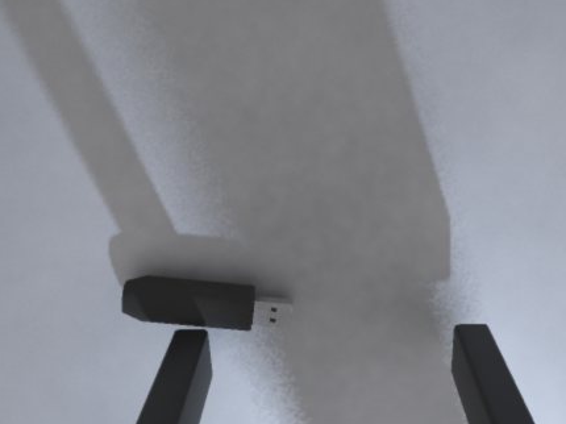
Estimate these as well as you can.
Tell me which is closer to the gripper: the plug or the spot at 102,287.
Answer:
Should be the plug.
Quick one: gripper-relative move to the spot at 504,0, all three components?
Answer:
Go 5.0 cm right, 10.0 cm up and 3.0 cm forward.
